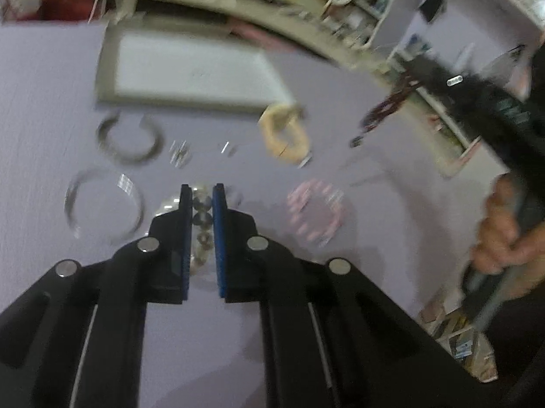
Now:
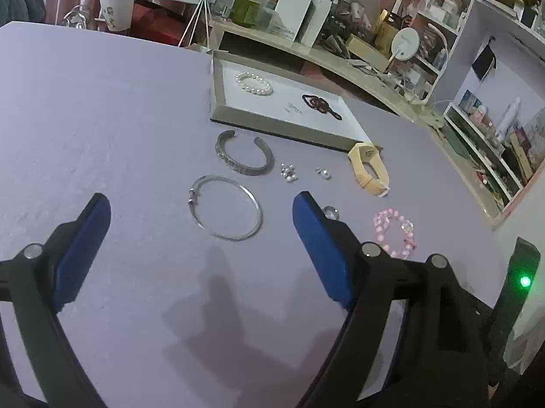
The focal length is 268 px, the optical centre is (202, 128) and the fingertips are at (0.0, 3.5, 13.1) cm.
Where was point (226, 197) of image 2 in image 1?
[105, 192]
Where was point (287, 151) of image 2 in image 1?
[184, 126]
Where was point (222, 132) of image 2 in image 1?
[103, 120]
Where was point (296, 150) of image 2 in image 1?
[196, 123]
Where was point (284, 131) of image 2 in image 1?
[183, 104]
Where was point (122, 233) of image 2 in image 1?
out of view
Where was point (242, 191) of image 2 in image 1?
[123, 182]
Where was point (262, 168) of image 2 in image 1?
[147, 153]
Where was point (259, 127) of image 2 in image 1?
[154, 103]
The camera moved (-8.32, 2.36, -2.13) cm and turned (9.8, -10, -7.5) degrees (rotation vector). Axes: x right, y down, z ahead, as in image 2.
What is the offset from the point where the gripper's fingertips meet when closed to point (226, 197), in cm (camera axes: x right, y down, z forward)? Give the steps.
In image 1: (105, 192)
Lens distortion: too large to triangulate
Estimated depth ≈ 25.2 cm
Right of the camera ≈ 2.3 cm
Down from the camera ≈ 6.7 cm
From the fingertips = (right, down, depth) − fingertips = (2.3, 6.7, 25.2) − (0.0, 3.5, 13.1) = (2.3, 3.2, 12.1) cm
Between the fingers? no
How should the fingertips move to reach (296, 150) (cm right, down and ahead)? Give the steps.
In image 1: (196, 123)
Lens distortion: too large to triangulate
Estimated depth ≈ 34.4 cm
Right of the camera ≈ 12.7 cm
Down from the camera ≈ 3.0 cm
From the fingertips = (right, down, depth) − fingertips = (12.7, 3.0, 34.4) − (0.0, 3.5, 13.1) = (12.7, -0.5, 21.3) cm
Between the fingers? no
